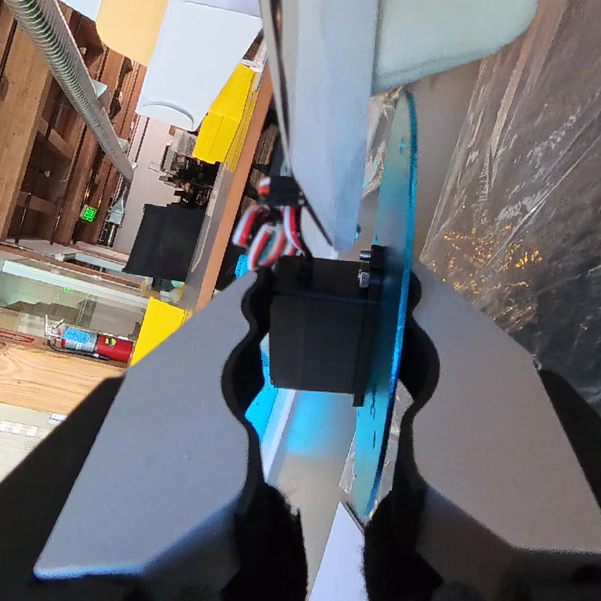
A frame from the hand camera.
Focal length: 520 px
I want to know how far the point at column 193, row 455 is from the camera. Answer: The point at column 193, row 455 sits about 3.1 inches away.
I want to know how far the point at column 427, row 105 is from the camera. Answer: The point at column 427, row 105 sits about 12.0 inches away.
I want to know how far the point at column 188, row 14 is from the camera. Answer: The point at column 188, row 14 sits about 22.0 inches away.
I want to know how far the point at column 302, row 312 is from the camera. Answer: The point at column 302, row 312 sits about 5.7 inches away.
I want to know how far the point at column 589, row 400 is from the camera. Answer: The point at column 589, row 400 sits about 5.4 inches away.
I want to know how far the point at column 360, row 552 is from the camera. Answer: The point at column 360, row 552 sits about 9.0 inches away.
